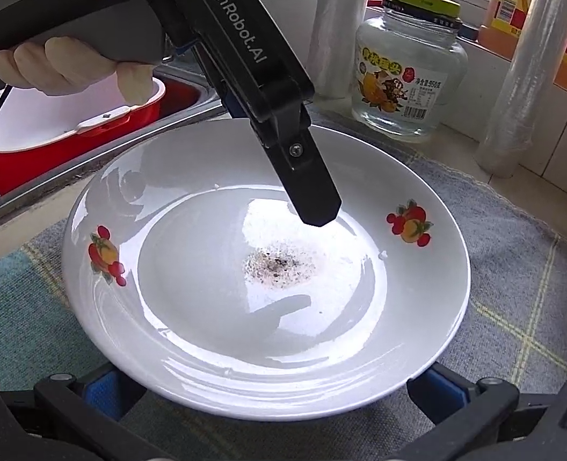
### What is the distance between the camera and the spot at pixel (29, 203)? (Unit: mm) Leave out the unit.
241

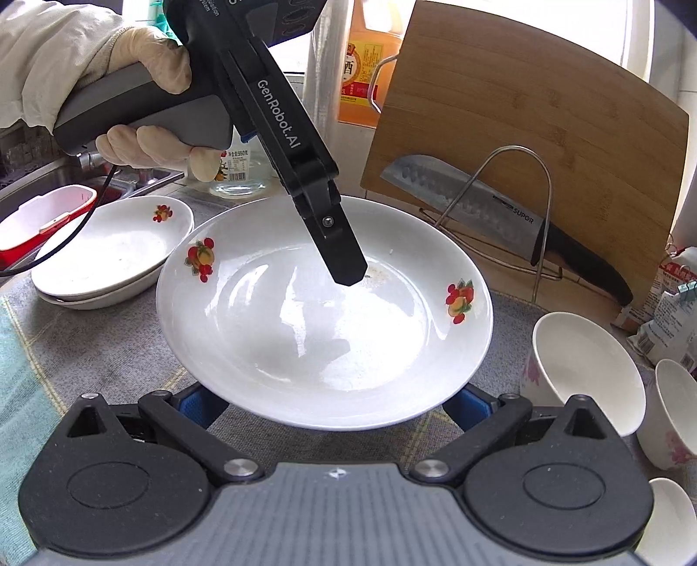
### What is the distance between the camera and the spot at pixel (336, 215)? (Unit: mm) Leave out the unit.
141

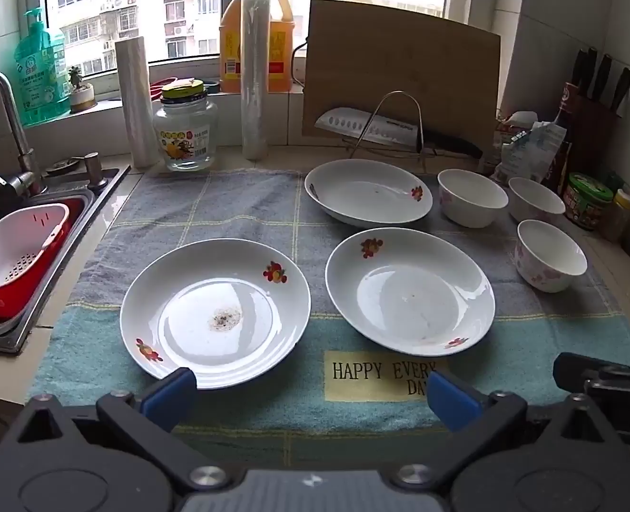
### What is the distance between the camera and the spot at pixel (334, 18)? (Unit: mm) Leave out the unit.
501

